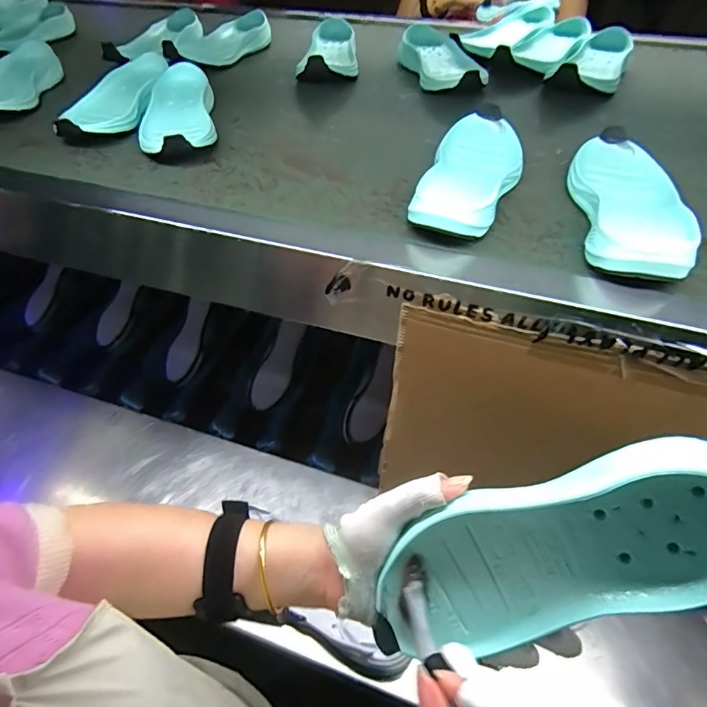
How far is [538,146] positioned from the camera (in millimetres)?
549

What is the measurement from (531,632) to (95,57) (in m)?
0.881

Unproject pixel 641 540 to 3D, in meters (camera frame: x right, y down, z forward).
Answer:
(0.148, 0.097, 0.251)

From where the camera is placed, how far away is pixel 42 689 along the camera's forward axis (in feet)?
0.577

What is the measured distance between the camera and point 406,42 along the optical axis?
72.2cm

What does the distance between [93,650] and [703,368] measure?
0.428 meters

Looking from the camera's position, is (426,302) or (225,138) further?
(225,138)

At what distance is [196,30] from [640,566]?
95.3 centimetres

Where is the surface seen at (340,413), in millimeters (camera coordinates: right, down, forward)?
(-25, 105, 814)

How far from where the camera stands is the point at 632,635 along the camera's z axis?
1.926 feet

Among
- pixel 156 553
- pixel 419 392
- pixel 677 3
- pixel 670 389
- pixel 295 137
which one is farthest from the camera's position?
pixel 677 3

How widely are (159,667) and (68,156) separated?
1.799 ft

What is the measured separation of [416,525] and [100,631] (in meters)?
0.183

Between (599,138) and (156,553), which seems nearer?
(156,553)

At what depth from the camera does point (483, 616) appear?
0.294 m

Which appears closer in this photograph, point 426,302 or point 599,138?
point 426,302

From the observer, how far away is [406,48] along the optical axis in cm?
72.4

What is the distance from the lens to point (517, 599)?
0.286 meters

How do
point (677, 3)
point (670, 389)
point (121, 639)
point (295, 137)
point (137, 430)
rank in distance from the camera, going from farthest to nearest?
1. point (677, 3)
2. point (137, 430)
3. point (295, 137)
4. point (670, 389)
5. point (121, 639)

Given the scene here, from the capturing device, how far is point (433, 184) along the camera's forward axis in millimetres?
417

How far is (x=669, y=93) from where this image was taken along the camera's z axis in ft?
2.155

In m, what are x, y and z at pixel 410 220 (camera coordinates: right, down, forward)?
(0.051, -0.122, 0.421)

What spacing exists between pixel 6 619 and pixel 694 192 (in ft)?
2.085
